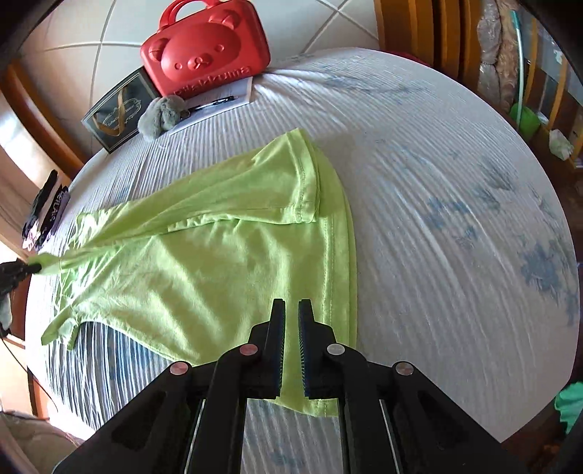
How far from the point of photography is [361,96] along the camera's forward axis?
0.288 metres

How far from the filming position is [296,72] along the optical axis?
0.394 metres

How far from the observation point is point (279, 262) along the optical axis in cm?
18.2

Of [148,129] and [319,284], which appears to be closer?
[319,284]

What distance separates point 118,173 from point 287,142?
0.453 m

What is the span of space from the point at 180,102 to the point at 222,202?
14.51 inches

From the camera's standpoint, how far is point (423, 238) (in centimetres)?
16.5

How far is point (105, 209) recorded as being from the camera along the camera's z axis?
12.71 inches

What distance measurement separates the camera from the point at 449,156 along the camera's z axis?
19.6cm

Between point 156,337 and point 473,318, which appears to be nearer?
point 473,318

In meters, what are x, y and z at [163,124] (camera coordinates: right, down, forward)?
(-0.286, -0.279, 0.393)

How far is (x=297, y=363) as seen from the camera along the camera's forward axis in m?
0.135

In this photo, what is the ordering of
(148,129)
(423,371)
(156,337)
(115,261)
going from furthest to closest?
(148,129) > (115,261) > (156,337) > (423,371)

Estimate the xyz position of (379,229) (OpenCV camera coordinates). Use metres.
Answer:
(0.076, -0.015, 0.179)

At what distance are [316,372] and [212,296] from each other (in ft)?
0.440

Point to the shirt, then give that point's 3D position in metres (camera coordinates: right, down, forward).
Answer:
[204, 263], at (-0.080, 0.015, 0.201)

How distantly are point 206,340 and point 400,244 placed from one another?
0.178m

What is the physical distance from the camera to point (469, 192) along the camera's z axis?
6.71 inches
